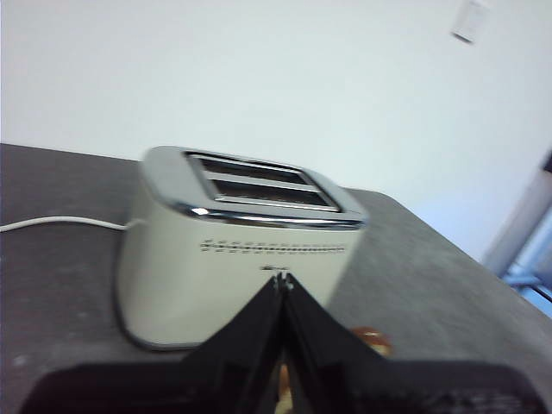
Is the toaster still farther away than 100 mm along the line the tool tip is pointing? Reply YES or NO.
YES
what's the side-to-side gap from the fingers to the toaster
left: 54 mm
